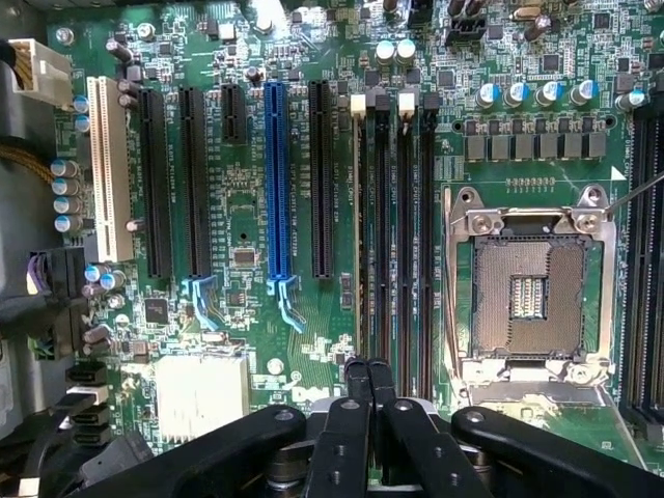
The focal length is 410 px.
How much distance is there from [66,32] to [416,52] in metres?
0.169

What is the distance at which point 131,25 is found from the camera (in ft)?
0.641

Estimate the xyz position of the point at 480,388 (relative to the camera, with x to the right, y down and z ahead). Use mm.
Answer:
(70, 63, 190)

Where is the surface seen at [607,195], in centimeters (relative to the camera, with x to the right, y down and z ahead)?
(12.5, -2.6, 18.3)

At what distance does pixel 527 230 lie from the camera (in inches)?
7.36

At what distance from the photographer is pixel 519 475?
0.091 meters

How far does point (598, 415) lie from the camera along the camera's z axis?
19.1cm

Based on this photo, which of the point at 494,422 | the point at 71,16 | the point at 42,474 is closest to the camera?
the point at 494,422

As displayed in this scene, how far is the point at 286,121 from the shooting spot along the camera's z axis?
0.191 m

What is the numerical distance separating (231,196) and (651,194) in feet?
0.626

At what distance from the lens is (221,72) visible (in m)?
0.194

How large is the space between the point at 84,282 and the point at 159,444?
0.307 feet

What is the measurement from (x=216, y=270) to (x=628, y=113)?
0.666 feet

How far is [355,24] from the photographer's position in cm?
18.6

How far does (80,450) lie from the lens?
8.23 inches

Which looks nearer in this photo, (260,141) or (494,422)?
(494,422)

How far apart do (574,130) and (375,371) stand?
0.460ft

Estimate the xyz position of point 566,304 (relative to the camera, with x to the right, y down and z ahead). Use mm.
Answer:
(109, 24, 188)

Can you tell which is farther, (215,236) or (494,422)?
(215,236)

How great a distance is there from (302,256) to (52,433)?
0.142m

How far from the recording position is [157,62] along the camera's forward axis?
0.643ft

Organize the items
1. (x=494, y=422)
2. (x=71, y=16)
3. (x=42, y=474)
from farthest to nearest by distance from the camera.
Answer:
1. (x=71, y=16)
2. (x=42, y=474)
3. (x=494, y=422)
